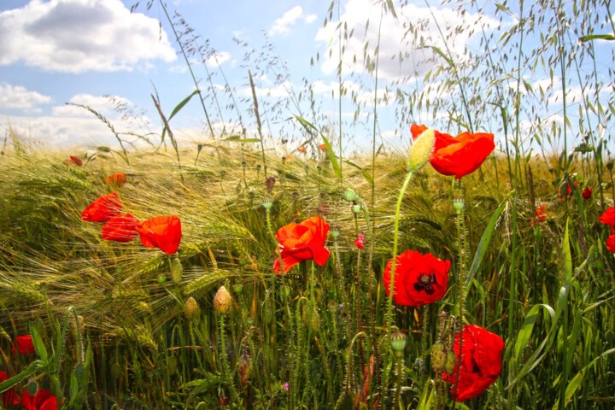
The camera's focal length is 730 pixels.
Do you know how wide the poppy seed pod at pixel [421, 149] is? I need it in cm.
1.1

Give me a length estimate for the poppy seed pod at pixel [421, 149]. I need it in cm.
2.4

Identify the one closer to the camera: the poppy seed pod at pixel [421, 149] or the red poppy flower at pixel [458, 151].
poppy seed pod

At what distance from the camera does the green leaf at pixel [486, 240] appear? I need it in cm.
44.6

